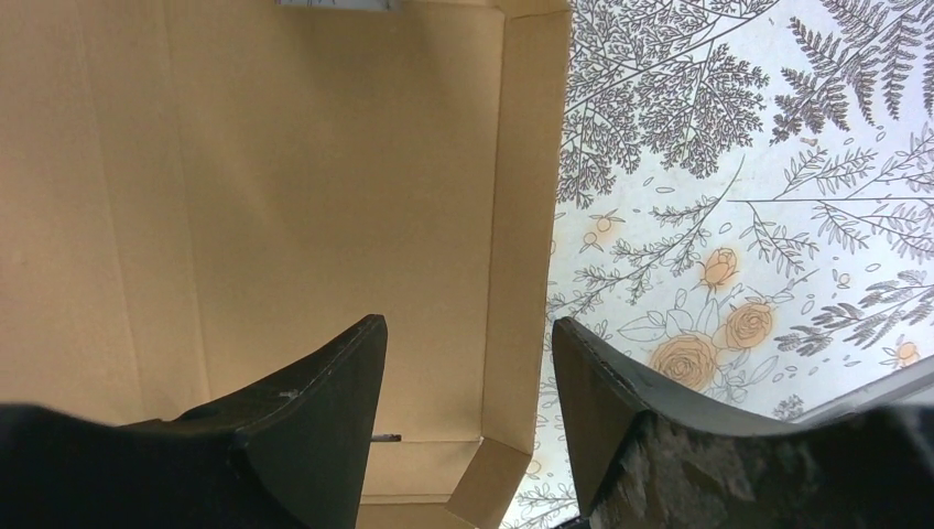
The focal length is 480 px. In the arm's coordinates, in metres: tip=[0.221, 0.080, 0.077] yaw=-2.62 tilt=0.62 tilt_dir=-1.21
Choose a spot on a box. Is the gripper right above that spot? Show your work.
Box: pixel (280, 164)
Going straight down, the gripper lands at: (453, 266)
Offset right in the image ≈ -0.072 m
Offset up in the image ≈ 0.048 m
Image right, in the arm's axes = (cos(yaw), sin(yaw)) = (cos(-2.62), sin(-2.62)) = (-0.867, -0.498)
Image up, in the arm's axes = (-sin(yaw), cos(yaw)) = (0.498, -0.867)
Move = offset right × image right + offset up × image up = -0.072 × (-0.867, -0.498) + 0.048 × (0.498, -0.867) = (0.086, -0.006) m
Goal = tip + move = (0.221, 0.080) + (0.086, -0.006) = (0.307, 0.074) m
Length of the move = √(0.086² + (-0.006)²) = 0.086 m
Lined up (within 0.02 m)? 0.086 ≥ 0.02, so no
